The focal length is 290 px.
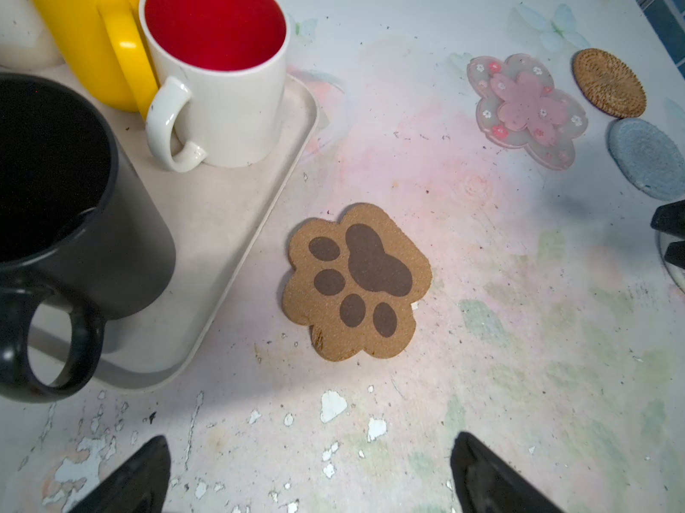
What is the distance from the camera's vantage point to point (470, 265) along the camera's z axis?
0.273 m

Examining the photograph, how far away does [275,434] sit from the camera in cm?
18.2

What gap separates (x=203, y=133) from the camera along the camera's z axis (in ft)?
0.615

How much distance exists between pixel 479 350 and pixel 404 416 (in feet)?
0.279

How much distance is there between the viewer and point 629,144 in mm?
394

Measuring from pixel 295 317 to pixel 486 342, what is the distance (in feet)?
0.537

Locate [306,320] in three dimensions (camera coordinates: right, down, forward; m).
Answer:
(-0.027, 0.045, 0.209)

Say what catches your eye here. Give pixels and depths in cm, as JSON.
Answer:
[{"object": "cream tray", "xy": [220, 248], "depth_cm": 20.6}, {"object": "paw-print coaster", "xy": [356, 280], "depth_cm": 23.3}, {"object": "black mug", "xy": [21, 178], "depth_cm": 13.5}]

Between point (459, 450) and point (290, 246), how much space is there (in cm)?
16.6

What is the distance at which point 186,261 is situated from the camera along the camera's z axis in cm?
19.6

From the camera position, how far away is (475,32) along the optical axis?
0.389 meters

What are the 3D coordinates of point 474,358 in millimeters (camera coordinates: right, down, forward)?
(106, 79, 245)

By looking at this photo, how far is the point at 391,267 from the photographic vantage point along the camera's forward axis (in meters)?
0.246

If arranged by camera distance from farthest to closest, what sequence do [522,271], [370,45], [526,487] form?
[370,45] → [522,271] → [526,487]

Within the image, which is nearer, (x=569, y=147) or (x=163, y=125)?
(x=163, y=125)

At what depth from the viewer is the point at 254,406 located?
7.22 inches

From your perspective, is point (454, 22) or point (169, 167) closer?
point (169, 167)

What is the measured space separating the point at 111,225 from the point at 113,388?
0.104 m
